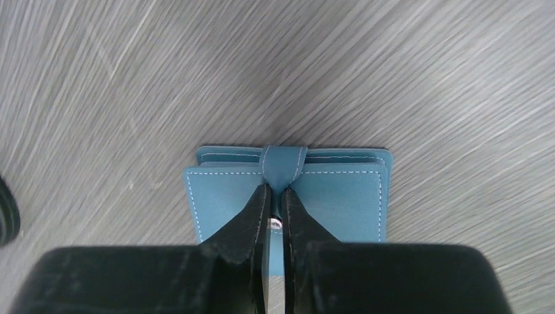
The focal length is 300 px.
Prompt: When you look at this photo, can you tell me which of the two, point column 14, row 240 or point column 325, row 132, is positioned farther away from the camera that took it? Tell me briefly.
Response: The more distant is point column 14, row 240.

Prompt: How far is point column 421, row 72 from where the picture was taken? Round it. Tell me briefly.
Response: It's roughly 13 centimetres from the lens.

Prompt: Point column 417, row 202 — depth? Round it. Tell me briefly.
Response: Roughly 15 centimetres from the viewpoint.

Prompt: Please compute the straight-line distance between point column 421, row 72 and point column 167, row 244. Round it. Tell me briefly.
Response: Roughly 19 centimetres.

